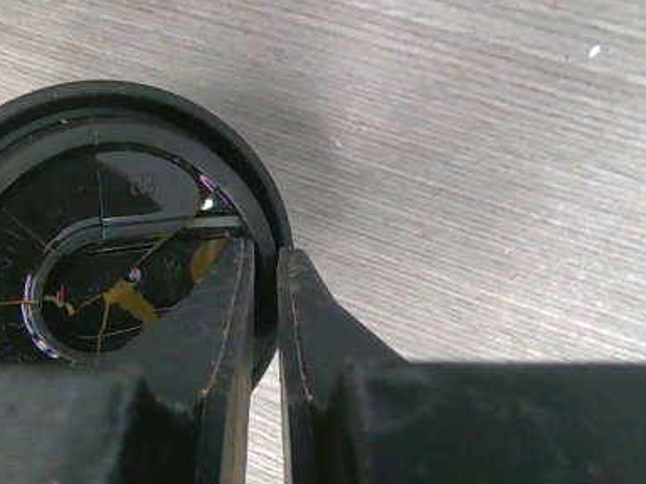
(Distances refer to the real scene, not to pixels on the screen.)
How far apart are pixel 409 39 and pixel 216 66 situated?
0.235 ft

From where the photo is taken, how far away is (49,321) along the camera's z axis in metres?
0.14

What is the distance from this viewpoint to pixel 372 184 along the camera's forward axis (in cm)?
24.0

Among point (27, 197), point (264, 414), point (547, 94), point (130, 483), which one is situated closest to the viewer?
point (130, 483)

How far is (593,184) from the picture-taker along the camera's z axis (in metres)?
0.23

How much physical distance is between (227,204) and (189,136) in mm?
18

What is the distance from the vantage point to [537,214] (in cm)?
23.3

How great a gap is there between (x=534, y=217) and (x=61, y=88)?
0.534 ft

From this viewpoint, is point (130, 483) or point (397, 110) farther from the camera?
point (397, 110)

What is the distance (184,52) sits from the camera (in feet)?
0.79

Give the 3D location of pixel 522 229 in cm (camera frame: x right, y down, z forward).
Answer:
(6.9, -0.5, 23.5)

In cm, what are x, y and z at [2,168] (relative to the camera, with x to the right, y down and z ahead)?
(-6.6, -1.5, 13.1)

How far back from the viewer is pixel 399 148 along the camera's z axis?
0.775ft

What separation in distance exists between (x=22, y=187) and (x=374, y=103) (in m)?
0.14

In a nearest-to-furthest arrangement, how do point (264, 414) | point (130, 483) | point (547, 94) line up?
point (130, 483) < point (547, 94) < point (264, 414)

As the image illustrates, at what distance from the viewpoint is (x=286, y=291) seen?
0.11 meters

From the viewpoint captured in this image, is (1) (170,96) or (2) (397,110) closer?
(1) (170,96)

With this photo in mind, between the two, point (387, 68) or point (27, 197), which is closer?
point (27, 197)

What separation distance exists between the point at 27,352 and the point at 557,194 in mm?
175

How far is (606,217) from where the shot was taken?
0.23 m

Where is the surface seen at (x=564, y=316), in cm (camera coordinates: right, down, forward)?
(8.4, 2.6, 23.8)

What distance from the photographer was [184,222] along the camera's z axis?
0.15m

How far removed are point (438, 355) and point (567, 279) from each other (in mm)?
52
